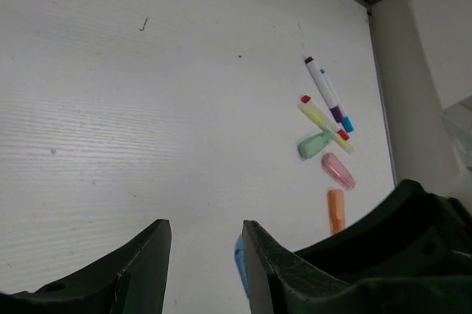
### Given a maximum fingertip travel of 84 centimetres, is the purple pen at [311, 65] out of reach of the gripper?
Nope.

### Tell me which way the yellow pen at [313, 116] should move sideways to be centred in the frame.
Left.

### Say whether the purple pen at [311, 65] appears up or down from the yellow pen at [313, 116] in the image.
Up.

